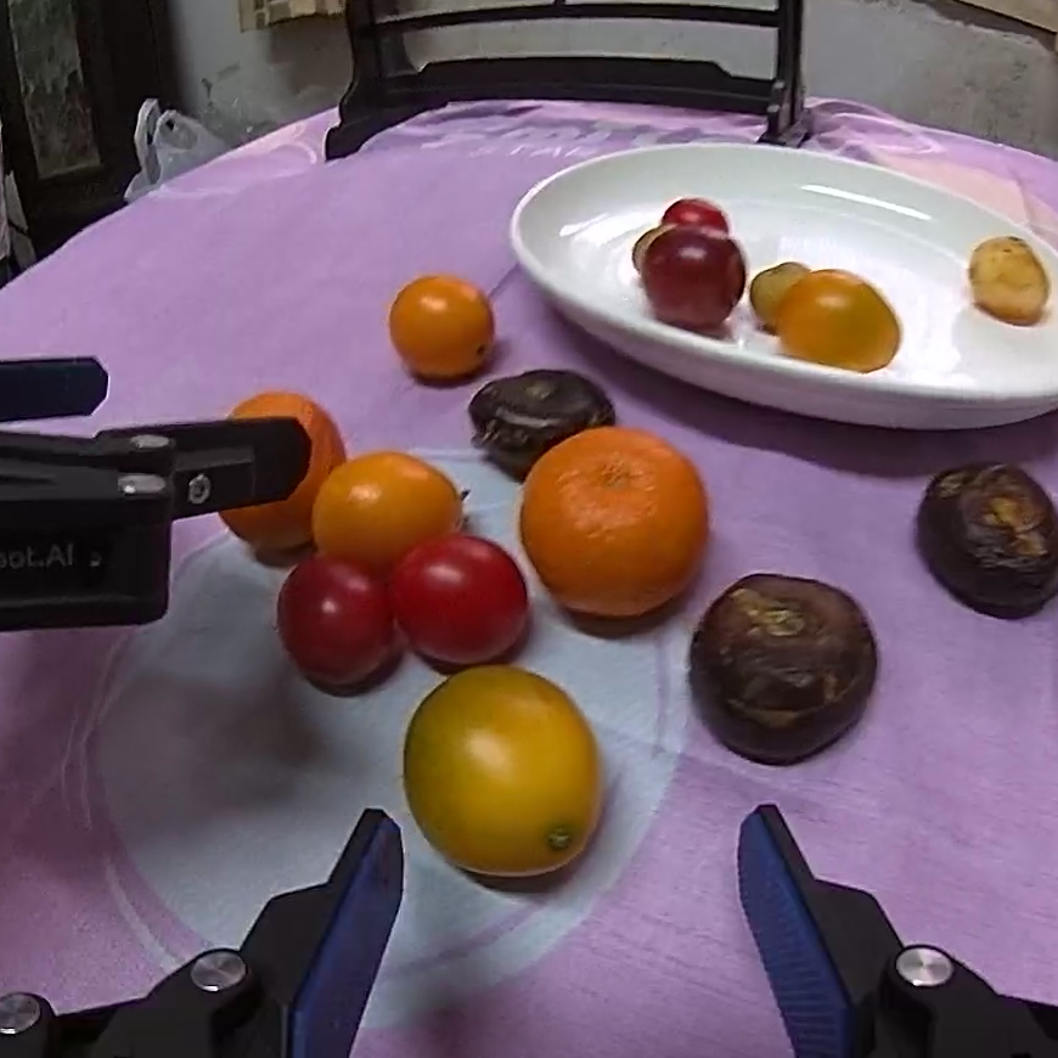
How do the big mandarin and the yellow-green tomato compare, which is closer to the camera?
the yellow-green tomato
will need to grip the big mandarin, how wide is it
around 0.043 metres
